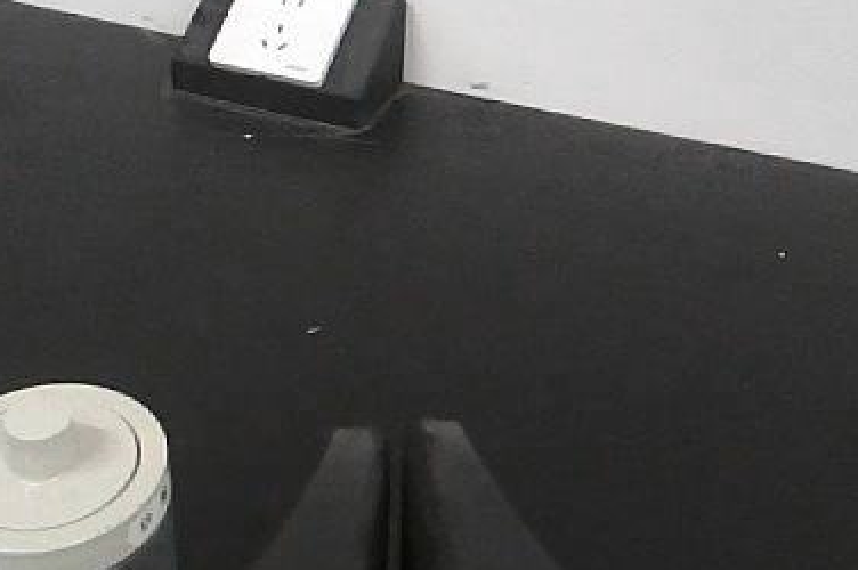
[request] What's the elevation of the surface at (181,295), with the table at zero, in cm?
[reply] Its height is 0.0 cm.
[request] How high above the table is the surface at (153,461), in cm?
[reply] Its height is 8.4 cm.
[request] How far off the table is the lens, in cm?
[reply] The camera is at 35.8 cm.
